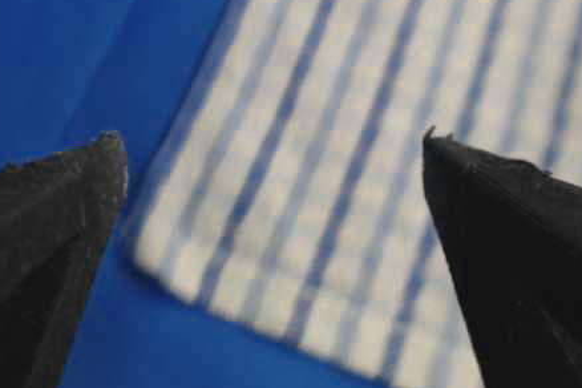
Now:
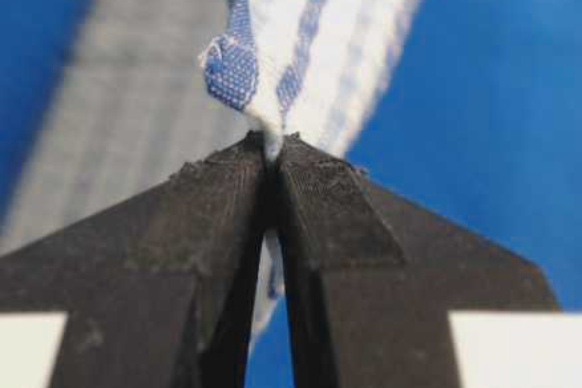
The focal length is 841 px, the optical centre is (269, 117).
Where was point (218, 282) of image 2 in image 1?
on the gripper
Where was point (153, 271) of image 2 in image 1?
on the gripper
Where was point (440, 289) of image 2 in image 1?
on the gripper
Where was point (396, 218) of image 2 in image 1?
on the gripper
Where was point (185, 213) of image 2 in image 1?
on the gripper
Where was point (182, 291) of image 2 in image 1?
on the gripper
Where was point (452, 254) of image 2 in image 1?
on the gripper
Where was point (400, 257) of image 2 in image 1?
on the gripper
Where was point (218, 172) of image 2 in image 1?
on the gripper
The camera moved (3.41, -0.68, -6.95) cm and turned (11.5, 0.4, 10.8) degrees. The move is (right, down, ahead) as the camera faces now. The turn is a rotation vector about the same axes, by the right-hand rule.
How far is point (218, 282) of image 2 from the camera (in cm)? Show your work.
In image 1: it moves with the camera, so can't triangulate
Estimated depth ≈ 9.4 cm
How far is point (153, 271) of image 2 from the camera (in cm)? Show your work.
In image 1: it moves with the camera, so can't triangulate
Estimated depth ≈ 8.9 cm
